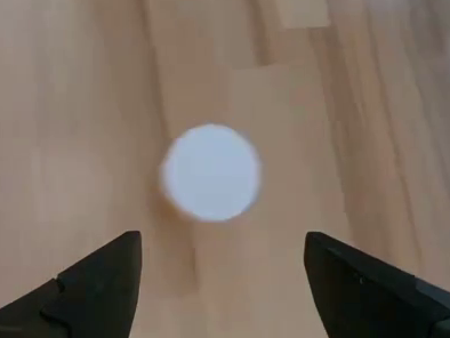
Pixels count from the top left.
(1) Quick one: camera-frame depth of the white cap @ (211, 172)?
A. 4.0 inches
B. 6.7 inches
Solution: B.
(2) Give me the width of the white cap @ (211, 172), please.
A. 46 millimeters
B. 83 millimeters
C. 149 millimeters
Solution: A.
